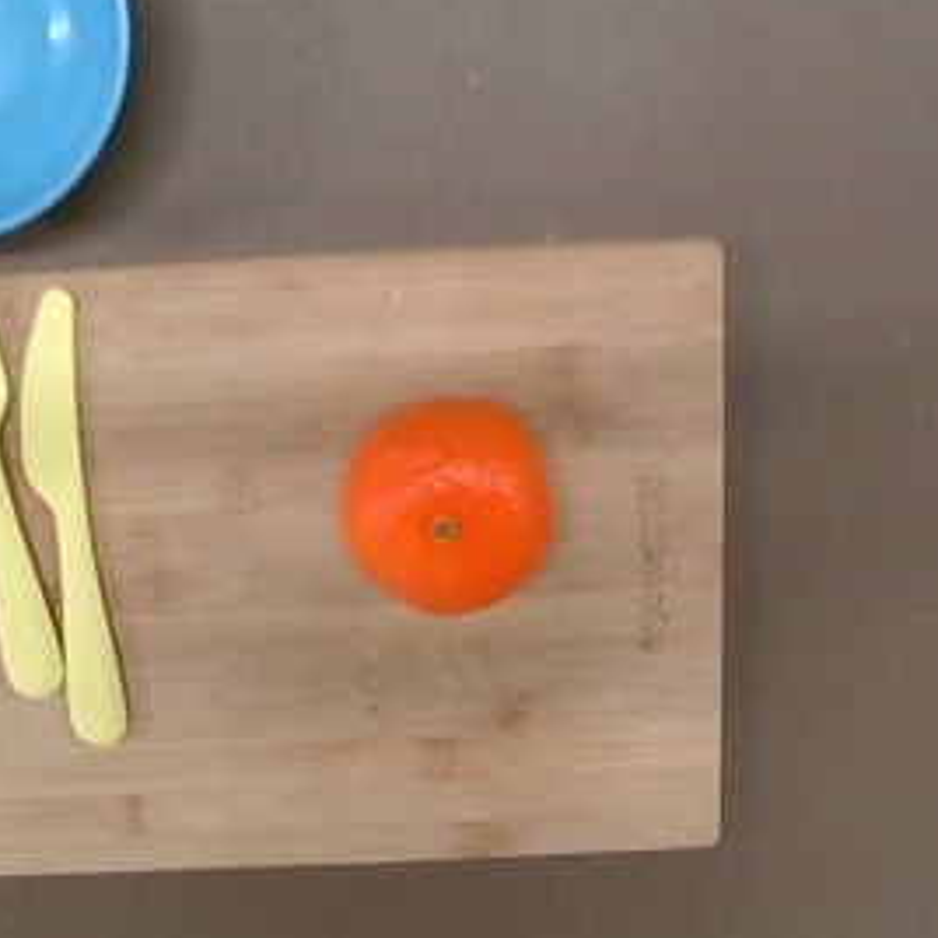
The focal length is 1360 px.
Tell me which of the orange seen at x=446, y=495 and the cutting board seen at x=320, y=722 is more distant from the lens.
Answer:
The cutting board is further.
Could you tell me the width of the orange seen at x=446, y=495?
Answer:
roughly 2.7in
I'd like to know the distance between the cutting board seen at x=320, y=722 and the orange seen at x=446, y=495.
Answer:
Around 5.2in.
